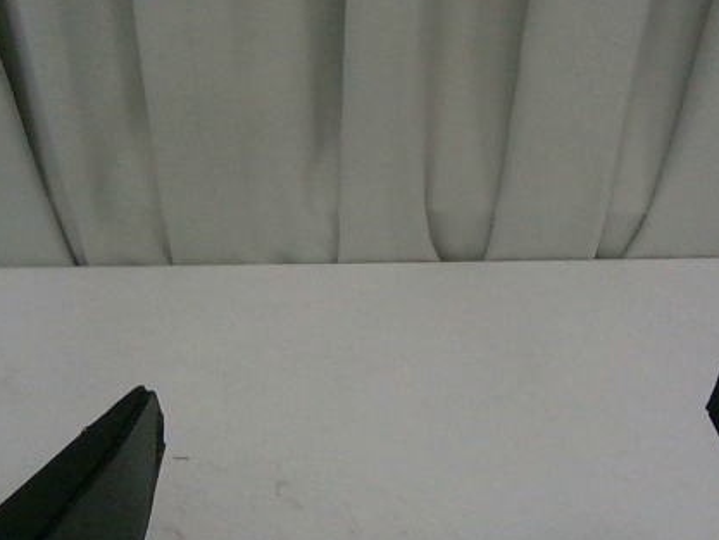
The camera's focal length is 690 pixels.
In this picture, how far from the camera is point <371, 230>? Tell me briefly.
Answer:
Approximately 56.2 cm.
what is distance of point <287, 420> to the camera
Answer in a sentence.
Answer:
I'd estimate 44.3 cm.
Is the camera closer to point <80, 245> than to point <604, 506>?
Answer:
No.
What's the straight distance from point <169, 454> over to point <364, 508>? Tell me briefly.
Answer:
Roughly 12.4 cm in a straight line.
